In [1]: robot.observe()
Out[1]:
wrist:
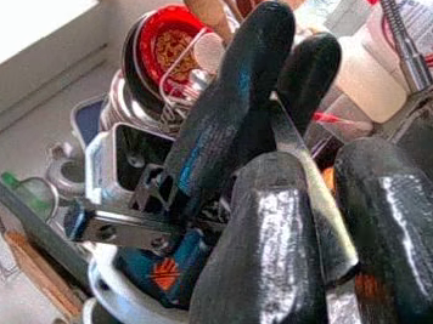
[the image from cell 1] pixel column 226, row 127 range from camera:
166 mm
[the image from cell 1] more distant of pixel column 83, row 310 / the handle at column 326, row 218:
pixel column 83, row 310
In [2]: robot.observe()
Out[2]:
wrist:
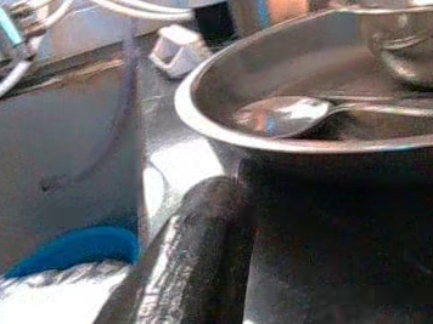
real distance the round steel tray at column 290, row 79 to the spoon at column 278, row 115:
49 mm
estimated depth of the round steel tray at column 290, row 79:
254 mm
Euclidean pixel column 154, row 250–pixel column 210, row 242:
8 mm
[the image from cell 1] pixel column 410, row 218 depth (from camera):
63 mm
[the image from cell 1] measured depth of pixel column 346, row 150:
94 mm
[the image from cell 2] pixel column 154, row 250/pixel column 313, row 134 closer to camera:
pixel column 154, row 250
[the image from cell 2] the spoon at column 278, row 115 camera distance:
213 mm
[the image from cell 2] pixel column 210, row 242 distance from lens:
70 mm
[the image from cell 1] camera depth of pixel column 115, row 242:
168 mm
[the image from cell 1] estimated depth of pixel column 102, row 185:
234 mm
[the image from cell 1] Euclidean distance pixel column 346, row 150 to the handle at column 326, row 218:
18 mm
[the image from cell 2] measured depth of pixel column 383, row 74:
239 mm
